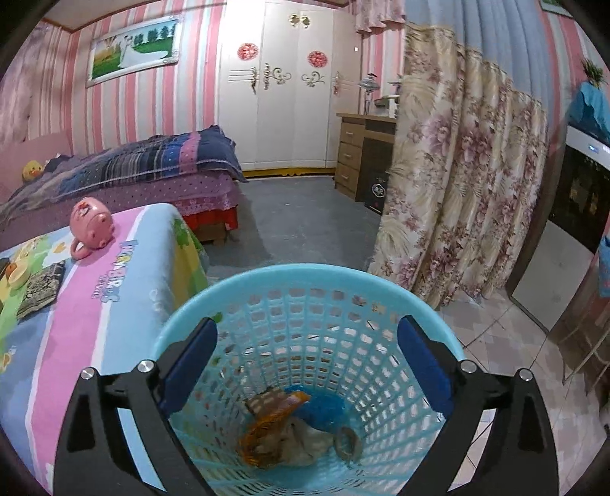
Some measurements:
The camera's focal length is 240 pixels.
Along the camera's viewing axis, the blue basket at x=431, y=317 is 188mm out.
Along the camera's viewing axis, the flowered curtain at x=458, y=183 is 520mm out.
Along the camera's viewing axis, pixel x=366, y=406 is 273mm out.
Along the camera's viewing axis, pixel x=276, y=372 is 295mm out.
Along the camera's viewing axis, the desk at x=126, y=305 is 192mm out.
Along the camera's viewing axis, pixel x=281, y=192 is 2036mm out.
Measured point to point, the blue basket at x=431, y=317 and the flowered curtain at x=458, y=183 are 505mm apart.
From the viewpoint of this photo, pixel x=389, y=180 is 573mm away.
